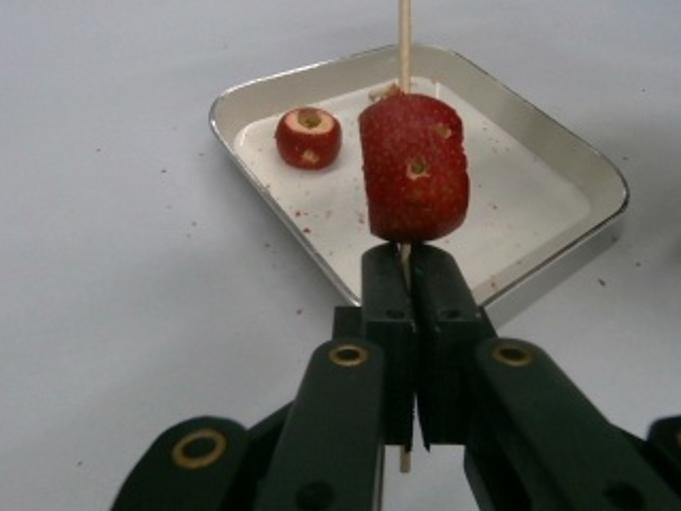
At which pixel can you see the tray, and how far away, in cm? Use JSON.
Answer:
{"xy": [584, 160], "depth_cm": 21.9}

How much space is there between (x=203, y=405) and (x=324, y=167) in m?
0.12

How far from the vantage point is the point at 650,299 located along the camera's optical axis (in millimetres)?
187

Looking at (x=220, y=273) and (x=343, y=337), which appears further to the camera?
(x=220, y=273)

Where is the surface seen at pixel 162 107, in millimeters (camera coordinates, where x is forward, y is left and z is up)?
(232, 88, 74)

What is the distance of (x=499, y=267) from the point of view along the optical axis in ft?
0.61

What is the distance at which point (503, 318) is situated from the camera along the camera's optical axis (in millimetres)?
173

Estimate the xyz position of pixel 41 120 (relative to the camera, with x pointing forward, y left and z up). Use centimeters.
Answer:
(21.7, 13.8, 6.3)

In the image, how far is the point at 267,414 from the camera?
0.468 ft

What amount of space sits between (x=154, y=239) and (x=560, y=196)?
18.2cm

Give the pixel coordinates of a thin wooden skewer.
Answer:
(405, 41)

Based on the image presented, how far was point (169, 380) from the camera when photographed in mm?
147

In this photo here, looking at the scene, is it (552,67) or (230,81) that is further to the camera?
(552,67)

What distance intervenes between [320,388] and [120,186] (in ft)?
0.55

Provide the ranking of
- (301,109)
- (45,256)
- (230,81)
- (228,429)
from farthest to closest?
(230,81)
(301,109)
(45,256)
(228,429)

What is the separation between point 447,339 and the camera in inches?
2.87

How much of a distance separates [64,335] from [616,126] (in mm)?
296

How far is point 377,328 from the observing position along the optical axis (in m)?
0.08

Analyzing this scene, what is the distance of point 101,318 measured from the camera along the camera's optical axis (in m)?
0.16
